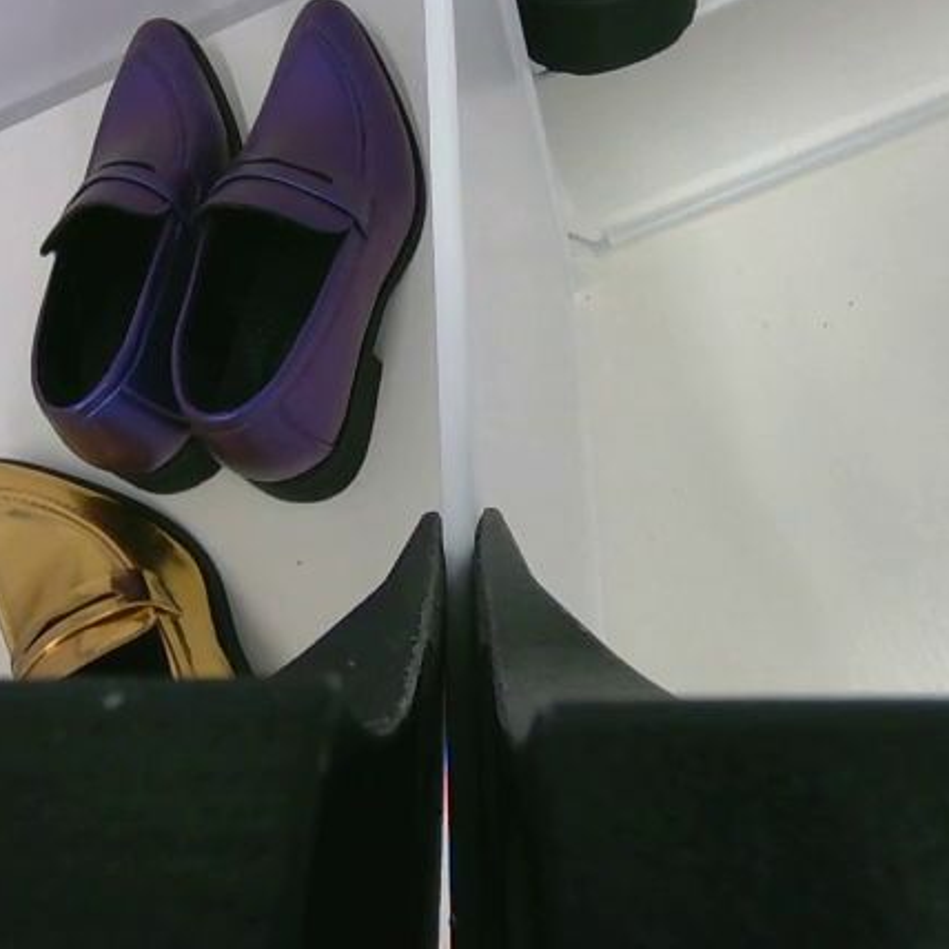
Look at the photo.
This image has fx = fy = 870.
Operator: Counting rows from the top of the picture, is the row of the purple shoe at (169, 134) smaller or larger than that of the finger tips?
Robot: Smaller.
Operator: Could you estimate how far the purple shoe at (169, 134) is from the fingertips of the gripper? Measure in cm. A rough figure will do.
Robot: Approx. 42 cm.
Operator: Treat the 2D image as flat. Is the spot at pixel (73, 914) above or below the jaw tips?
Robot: Below.
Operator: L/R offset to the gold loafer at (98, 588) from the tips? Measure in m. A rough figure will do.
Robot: 0.18 m to the left.
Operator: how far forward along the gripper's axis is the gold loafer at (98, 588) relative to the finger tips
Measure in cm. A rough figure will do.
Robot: Approx. 13 cm.
